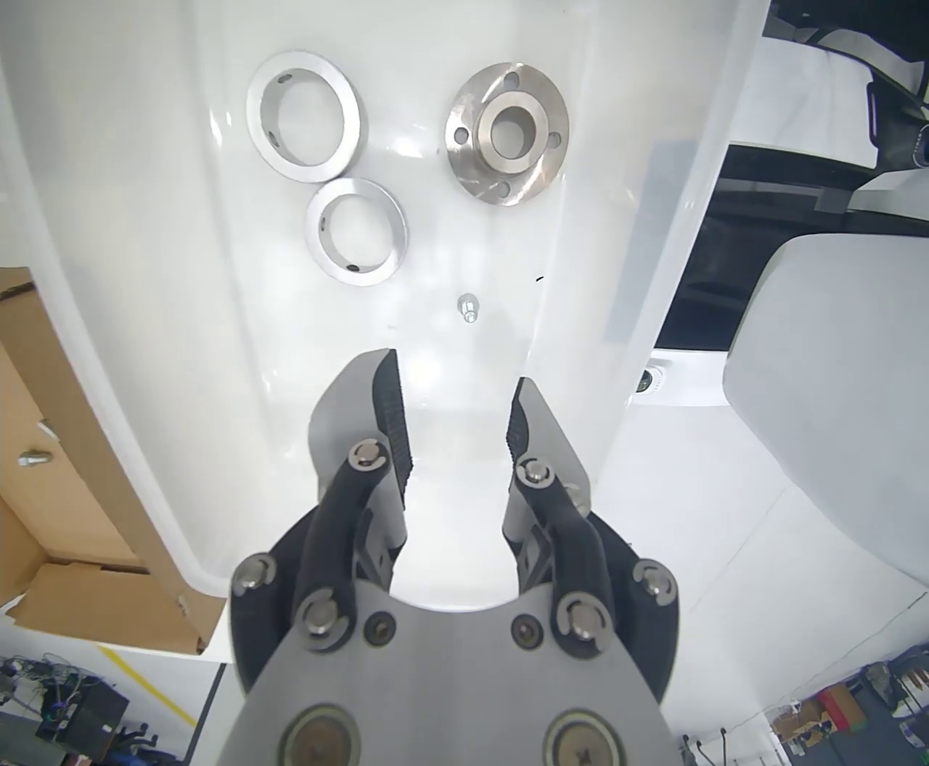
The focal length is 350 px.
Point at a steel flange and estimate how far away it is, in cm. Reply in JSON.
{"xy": [472, 167], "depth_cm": 16.2}
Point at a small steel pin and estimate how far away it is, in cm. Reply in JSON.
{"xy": [467, 307], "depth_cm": 20.2}
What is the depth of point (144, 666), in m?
2.03
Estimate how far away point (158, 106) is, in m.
0.15
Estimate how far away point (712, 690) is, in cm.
267.8
